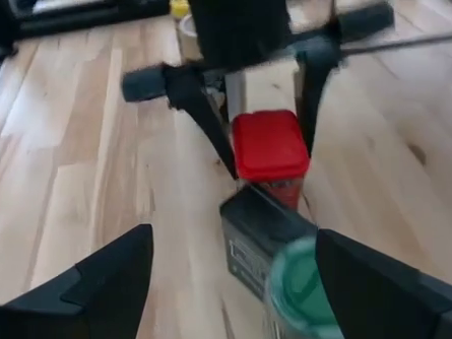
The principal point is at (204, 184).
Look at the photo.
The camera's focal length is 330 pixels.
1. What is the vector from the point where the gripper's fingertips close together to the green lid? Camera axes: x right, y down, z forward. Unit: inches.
(1.0, 1.0, 0.9)
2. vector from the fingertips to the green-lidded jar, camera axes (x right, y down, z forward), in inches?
(1.0, 1.4, 0.6)
